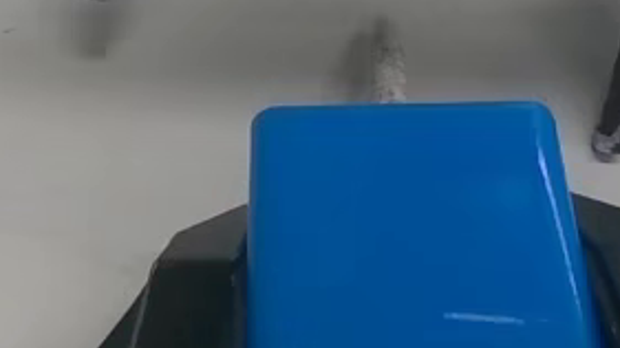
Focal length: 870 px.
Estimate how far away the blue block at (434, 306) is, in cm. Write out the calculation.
Actual span ≈ 2.8 cm
Edges: (248, 306), (592, 306)
Apparent span = 592 - 248 = 344 px
Depth = focal length * actual span / apparent span = 870 * 2.8 / 344 = 7.1 cm
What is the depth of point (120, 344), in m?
0.071
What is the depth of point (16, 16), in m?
0.129
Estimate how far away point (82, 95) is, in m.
0.120
